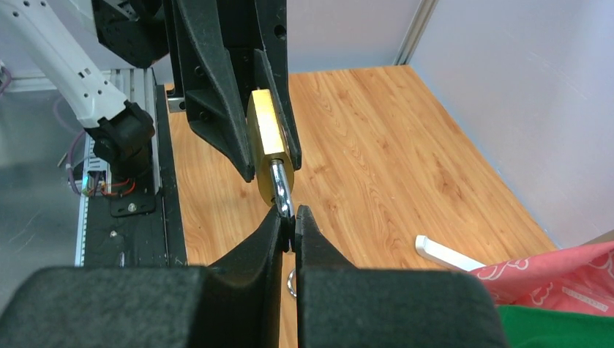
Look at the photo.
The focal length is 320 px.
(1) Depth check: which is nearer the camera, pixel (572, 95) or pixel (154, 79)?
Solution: Pixel (572, 95)
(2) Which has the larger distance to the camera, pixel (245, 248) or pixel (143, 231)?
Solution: Pixel (143, 231)
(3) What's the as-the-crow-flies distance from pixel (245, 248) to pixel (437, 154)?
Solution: 737 mm
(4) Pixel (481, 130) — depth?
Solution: 771 mm
